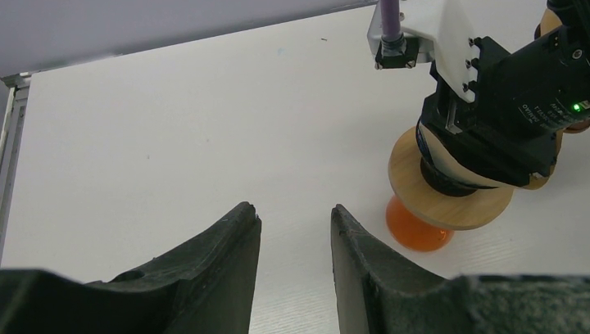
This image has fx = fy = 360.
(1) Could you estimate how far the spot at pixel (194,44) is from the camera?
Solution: Looking through the camera, the spot at pixel (194,44) is about 662 mm away.
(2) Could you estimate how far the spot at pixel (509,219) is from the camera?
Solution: Looking through the camera, the spot at pixel (509,219) is about 461 mm away.
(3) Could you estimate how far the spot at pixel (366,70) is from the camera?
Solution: Looking through the camera, the spot at pixel (366,70) is about 612 mm away.
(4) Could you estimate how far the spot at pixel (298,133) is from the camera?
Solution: Looking through the camera, the spot at pixel (298,133) is about 549 mm away.
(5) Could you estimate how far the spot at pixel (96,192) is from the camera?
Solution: Looking through the camera, the spot at pixel (96,192) is about 511 mm away.
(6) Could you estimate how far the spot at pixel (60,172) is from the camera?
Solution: Looking through the camera, the spot at pixel (60,172) is about 531 mm away.
